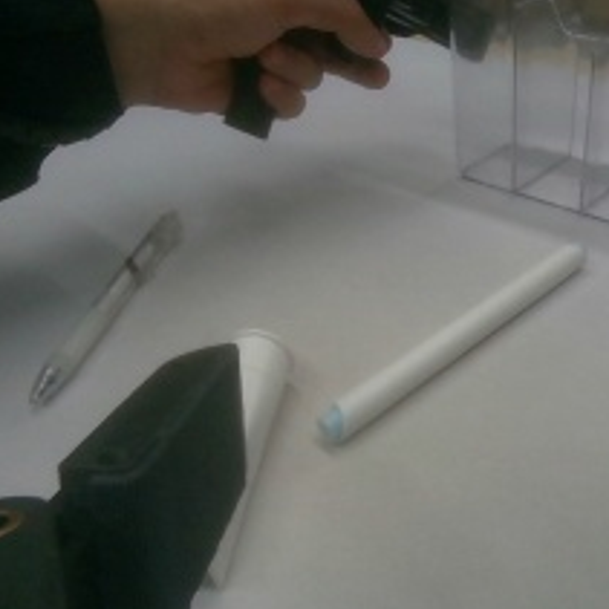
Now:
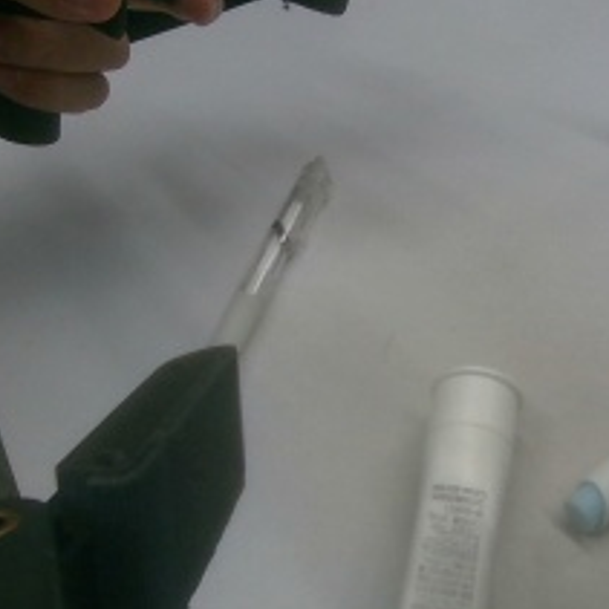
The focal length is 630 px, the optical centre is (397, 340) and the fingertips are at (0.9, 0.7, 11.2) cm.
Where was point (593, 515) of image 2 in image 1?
[334, 428]
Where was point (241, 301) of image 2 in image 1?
[89, 317]
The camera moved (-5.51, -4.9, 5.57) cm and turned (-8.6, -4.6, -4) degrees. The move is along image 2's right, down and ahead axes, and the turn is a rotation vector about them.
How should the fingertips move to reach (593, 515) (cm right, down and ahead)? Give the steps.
Same point in image 1: (334, 428)
Lens distortion: small
Corrected for the turn = (334, 428) rotated by (8.6, 4.6, 4) degrees = (383, 330)
Disparity in x = 383 - 593 = -210 px
Pixels from centre = 383 - 397 = -14 px
Depth = (focal length · move right - pixels from centre · move ahead) / disparity = (630 · (-5.51) - (-14) · 5.57) / (-210) = (-3471.3 - (-77.98)) / (-210) = -3393.32 / (-210) = 16.2 cm
Right of the camera = (x - centre x) · depth / focal length = (593 - 397) · 16.2 / 630 = 5.0 cm
Down from the camera = (y - centre y) · depth / focal length = (515 - 340) · 16.2 / 630 = 4.5 cm
From the fingertips = (right, down, depth) - fingertips = (5.0, 4.5, 16.2) - (0.9, 0.7, 11.2) = (4.1, 3.8, 5.0) cm
Between the fingers? no
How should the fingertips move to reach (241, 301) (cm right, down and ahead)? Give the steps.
Same point in image 1: (89, 317)
Lens distortion: small
Corrected for the turn = (89, 317) rotated by (8.6, 4.6, 4) degrees = (150, 204)
Disparity in y = 204 - 301 = -97 px
Pixels from centre = 204 - 340 = -136 px
Depth = (focal length · move down - pixels from centre · move ahead) / disparity = (630 · (-4.9) - (-136) · 5.57) / (-97) = (-3087 - (-757.52)) / (-97) = -2329.48 / (-97) = 24.0 cm
Right of the camera = (x - centre x) · depth / focal length = (241 - 397) · 24.0 / 630 = -5.9 cm
Down from the camera = (y - centre y) · depth / focal length = (301 - 340) · 24.0 / 630 = -1.5 cm
From the fingertips = (right, down, depth) - fingertips = (-5.9, -1.5, 24.0) - (0.9, 0.7, 11.2) = (-6.8, -2.2, 12.8) cm
Between the fingers? no
